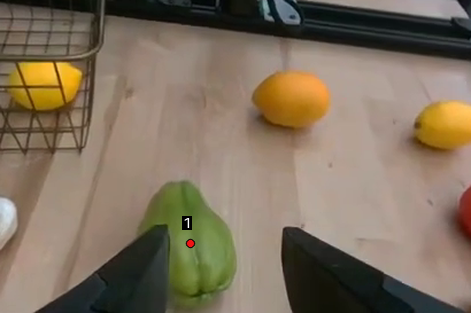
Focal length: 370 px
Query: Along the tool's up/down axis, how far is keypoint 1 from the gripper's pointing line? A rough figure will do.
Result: 7 cm down
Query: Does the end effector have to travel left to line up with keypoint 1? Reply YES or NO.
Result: YES
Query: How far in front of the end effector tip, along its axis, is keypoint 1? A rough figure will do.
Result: 12 cm
